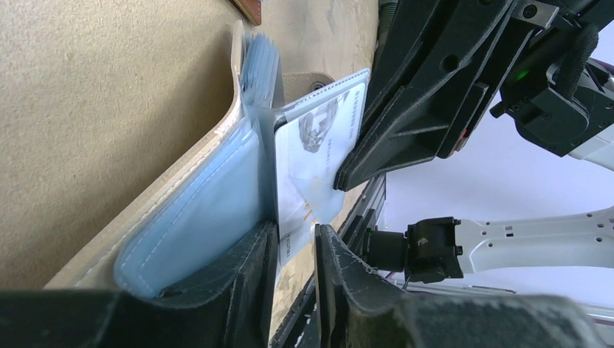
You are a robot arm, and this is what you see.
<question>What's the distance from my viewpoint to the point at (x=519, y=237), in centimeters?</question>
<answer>39.9 centimeters</answer>
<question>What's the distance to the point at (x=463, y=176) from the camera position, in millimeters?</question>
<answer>714 millimeters</answer>
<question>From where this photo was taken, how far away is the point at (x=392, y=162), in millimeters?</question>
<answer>187 millimeters</answer>
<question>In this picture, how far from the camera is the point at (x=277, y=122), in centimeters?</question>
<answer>10.8 centimeters</answer>
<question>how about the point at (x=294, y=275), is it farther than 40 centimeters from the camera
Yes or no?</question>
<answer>no</answer>
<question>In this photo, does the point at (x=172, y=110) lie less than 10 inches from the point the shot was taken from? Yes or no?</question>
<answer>yes</answer>
